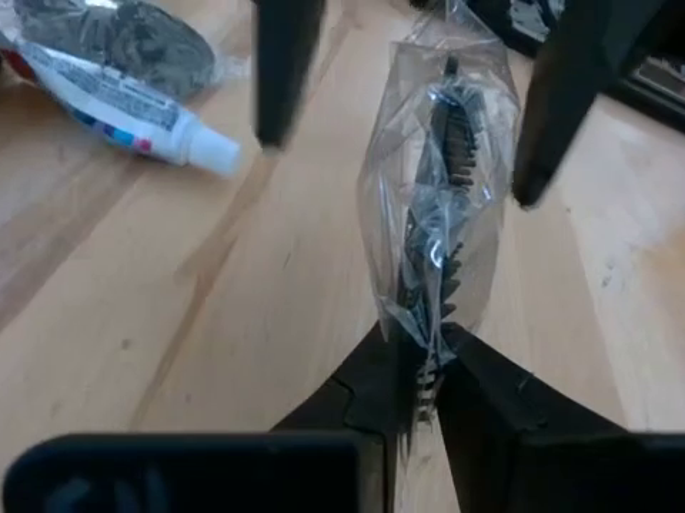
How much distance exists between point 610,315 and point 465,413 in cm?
20.9

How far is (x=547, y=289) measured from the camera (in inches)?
9.49

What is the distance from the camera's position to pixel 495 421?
0.064 meters

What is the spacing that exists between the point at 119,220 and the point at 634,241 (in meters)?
0.316

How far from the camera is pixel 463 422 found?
0.079 meters

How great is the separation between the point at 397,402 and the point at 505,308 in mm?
159

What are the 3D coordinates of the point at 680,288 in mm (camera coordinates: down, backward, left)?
(21, -290, -221)

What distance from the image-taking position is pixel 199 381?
0.147 meters

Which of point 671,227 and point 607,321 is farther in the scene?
point 671,227

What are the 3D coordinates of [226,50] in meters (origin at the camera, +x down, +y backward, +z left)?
(-0.126, -0.289, 0.071)

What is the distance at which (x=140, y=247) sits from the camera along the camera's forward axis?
0.569 ft

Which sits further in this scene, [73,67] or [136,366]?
[73,67]

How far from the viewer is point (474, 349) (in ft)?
0.284

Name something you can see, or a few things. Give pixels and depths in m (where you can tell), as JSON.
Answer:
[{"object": "small white tube", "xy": [123, 121], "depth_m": 0.191}, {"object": "clear-wrapped packet", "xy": [435, 214]}]

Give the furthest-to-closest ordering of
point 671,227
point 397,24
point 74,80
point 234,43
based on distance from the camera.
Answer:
1. point 397,24
2. point 671,227
3. point 234,43
4. point 74,80

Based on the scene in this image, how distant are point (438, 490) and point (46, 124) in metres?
0.207

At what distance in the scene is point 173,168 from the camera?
8.13 inches

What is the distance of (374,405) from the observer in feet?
0.216
